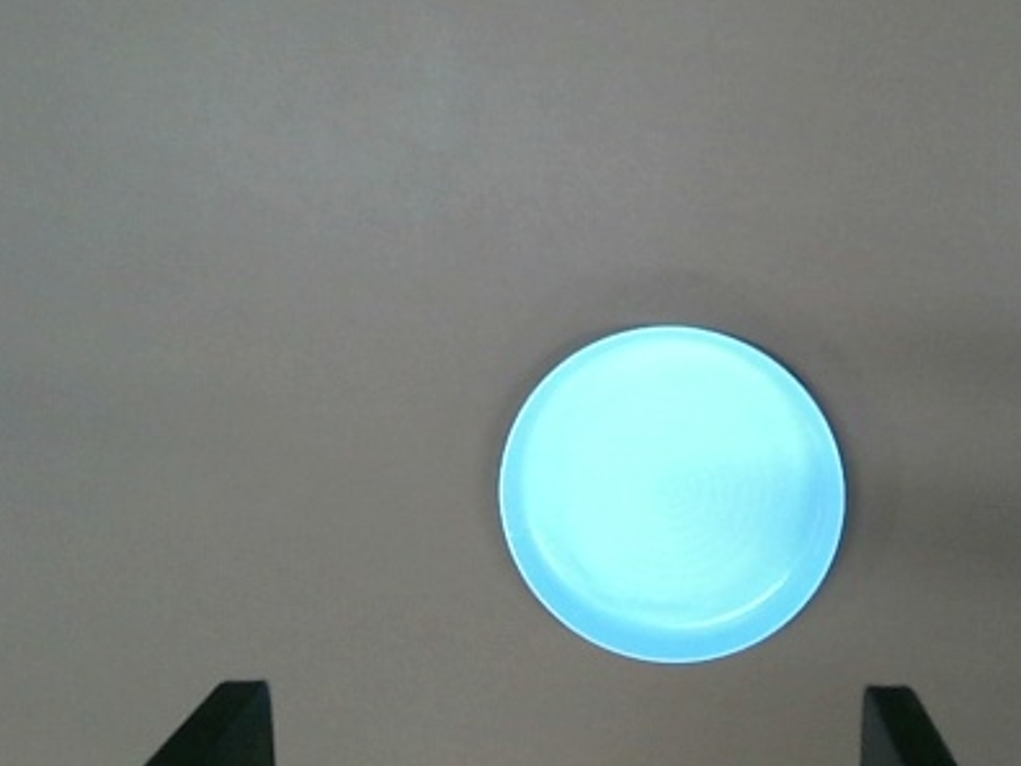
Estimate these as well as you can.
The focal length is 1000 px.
In reality, the blue plate at (669, 462) is one hundred eighty-six millimetres wide.
The z-distance from the camera to the blue plate at (669, 462) is five hundred forty-nine millimetres.
